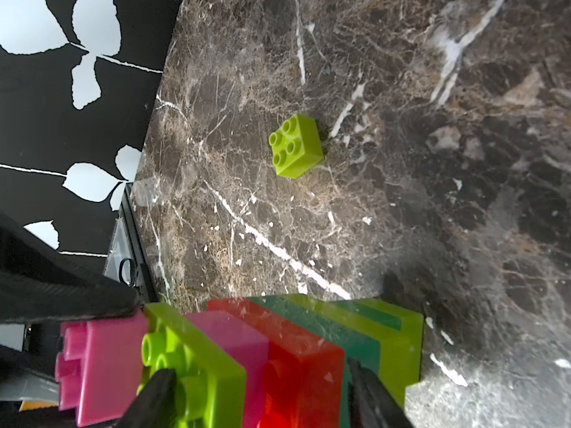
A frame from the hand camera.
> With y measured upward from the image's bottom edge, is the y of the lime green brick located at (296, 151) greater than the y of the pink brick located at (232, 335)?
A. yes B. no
A
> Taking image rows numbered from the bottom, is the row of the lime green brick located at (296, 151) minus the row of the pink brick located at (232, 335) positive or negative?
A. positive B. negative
A
